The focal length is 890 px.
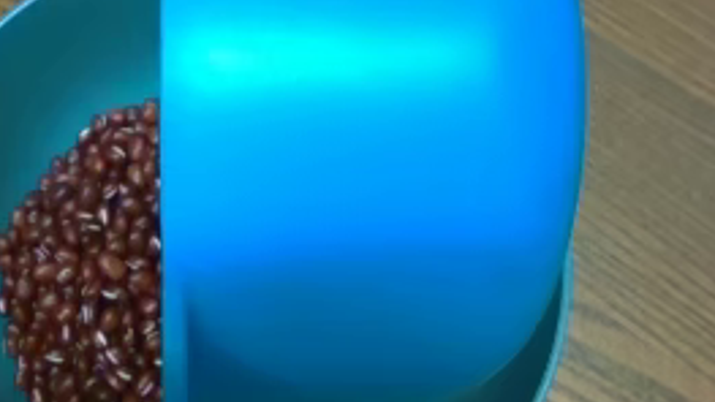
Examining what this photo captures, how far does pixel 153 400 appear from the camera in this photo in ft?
0.794

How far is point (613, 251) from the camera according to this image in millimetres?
344

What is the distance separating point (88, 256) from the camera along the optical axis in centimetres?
24.8

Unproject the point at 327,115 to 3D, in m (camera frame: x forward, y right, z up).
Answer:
(0.076, -0.003, 0.007)

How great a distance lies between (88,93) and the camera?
26.4 cm

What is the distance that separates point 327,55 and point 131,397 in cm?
18.8

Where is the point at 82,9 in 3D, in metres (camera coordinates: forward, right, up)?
(0.237, -0.076, 0.053)

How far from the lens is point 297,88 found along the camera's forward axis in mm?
76

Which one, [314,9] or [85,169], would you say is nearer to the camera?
[314,9]

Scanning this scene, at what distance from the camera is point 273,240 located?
0.254 ft

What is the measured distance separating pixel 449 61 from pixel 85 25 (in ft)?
0.617

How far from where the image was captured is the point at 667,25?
378mm

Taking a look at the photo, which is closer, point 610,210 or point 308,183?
point 308,183

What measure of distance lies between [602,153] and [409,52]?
0.291 m

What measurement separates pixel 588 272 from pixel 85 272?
18.6 centimetres

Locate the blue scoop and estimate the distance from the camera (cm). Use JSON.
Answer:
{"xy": [373, 115], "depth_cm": 7.7}

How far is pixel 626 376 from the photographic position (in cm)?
33.0

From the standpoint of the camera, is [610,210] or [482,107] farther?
[610,210]
